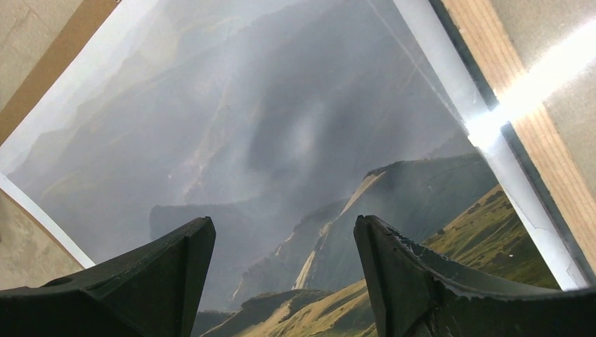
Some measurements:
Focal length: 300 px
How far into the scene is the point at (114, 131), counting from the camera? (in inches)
7.5 inches, roughly.
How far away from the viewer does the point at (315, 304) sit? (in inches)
Roughly 8.5 inches.
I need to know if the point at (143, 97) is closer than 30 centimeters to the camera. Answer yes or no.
yes
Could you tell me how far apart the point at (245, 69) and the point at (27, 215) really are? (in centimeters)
Around 22.1 centimeters, point to point.
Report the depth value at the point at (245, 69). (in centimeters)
16.1 centimeters, roughly.
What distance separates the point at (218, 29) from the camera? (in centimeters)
15.5 centimeters.
